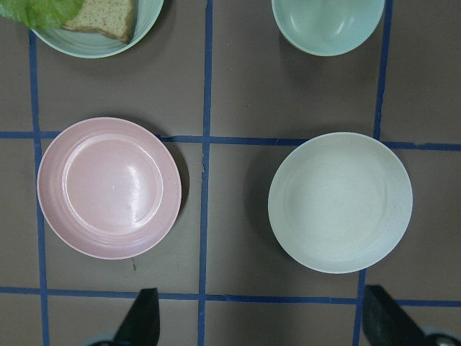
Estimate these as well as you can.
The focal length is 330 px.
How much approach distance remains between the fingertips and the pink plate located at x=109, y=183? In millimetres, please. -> 334 millimetres or so.
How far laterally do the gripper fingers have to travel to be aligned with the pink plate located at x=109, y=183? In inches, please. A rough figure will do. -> Close to 8 inches left.
